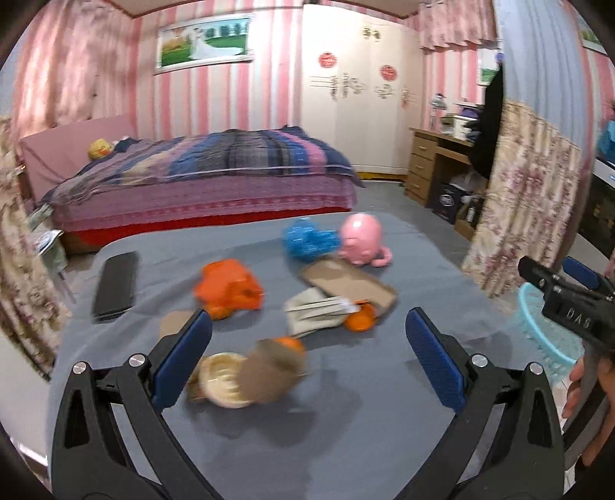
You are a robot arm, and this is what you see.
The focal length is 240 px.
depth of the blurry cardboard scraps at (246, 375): 0.18 m
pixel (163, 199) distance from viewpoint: 1.09 m
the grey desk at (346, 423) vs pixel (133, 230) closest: The grey desk at (346, 423)
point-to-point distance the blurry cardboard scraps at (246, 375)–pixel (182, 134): 3.25 m
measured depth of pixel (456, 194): 1.74 m
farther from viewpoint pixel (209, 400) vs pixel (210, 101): Pixel (210, 101)
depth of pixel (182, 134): 2.56 m
